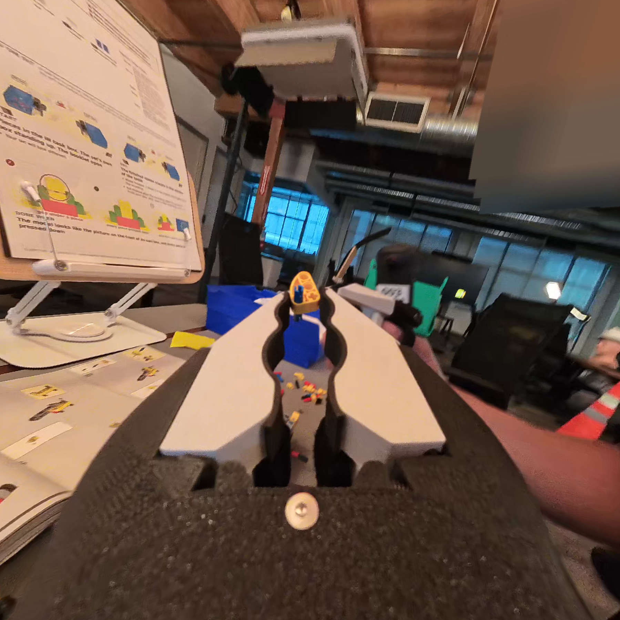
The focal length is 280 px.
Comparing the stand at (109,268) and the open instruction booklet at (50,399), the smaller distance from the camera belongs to the open instruction booklet.
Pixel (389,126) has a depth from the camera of 323 centimetres.
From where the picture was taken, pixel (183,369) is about 8 centimetres away.
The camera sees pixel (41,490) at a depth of 17 centimetres.
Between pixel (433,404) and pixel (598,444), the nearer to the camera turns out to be pixel (433,404).
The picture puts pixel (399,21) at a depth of 295 centimetres.
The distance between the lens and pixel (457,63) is 324 centimetres.
